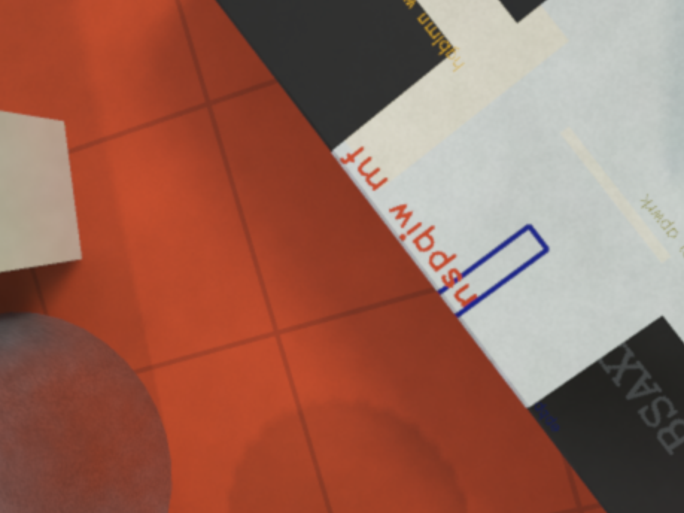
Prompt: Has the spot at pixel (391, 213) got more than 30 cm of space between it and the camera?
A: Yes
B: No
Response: B

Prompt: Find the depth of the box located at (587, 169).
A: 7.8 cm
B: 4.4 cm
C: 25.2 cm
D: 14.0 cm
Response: D

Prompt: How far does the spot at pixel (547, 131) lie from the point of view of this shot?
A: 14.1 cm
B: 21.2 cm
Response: A

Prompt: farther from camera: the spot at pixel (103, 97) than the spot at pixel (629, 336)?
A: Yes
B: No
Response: A

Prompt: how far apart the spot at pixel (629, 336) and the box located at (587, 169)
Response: 3.2 cm.

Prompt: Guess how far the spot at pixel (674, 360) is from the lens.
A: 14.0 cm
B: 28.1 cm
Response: A

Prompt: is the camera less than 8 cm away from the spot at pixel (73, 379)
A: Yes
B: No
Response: B

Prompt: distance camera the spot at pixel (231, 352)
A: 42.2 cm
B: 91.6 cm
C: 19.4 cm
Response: C

